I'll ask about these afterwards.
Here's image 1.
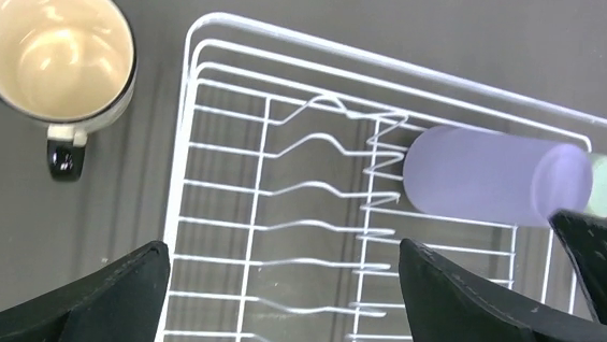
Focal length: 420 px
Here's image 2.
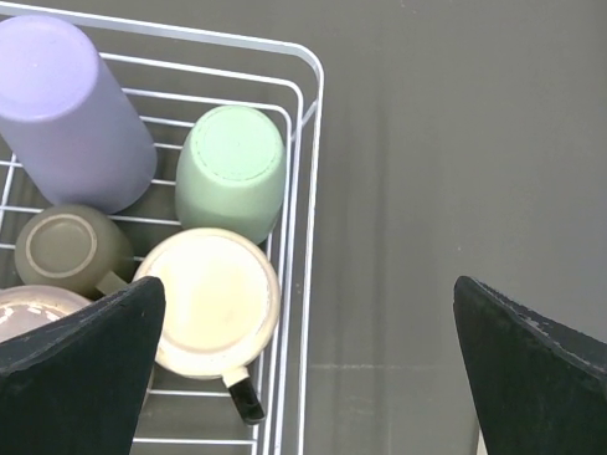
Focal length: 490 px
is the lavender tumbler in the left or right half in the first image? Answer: Right.
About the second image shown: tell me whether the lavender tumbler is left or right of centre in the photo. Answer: Left.
